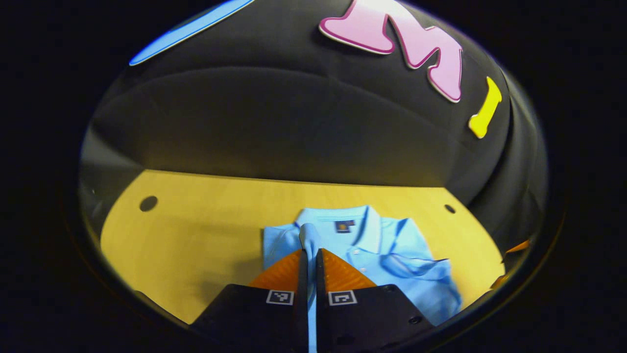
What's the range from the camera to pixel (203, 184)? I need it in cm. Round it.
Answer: 28
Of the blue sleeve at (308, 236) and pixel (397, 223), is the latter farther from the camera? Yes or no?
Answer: Yes.
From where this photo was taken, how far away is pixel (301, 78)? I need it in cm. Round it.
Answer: 17
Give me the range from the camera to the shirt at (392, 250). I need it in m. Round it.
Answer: 0.21
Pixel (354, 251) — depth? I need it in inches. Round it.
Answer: 8
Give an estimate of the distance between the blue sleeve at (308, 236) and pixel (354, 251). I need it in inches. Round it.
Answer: 5
